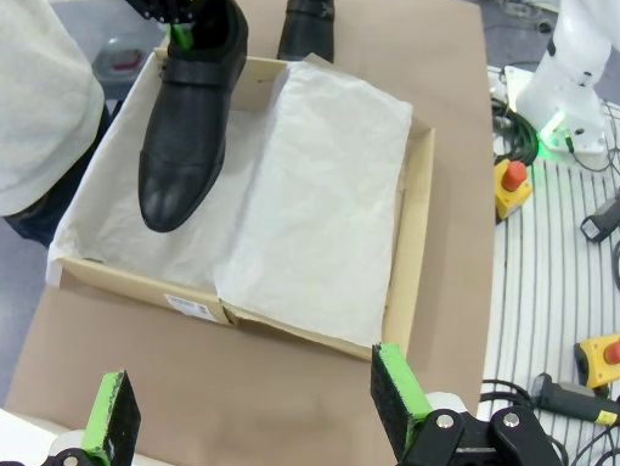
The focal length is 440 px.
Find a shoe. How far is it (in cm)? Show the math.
Pixel: (184, 150)
Endpoints: (156, 102), (227, 119)
Span in pixels = sqrt((227 - 156)^2 + (119 - 102)^2) = 73 px
True span ≈ 7.9 cm
Distance = focal length * true span / span in pixels = 440 * 7.9 / 73 = 47.6 cm
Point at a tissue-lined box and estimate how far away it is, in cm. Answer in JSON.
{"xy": [302, 242], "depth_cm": 49.6}
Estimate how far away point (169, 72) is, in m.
0.433
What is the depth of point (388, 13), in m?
0.738
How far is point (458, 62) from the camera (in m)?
0.679
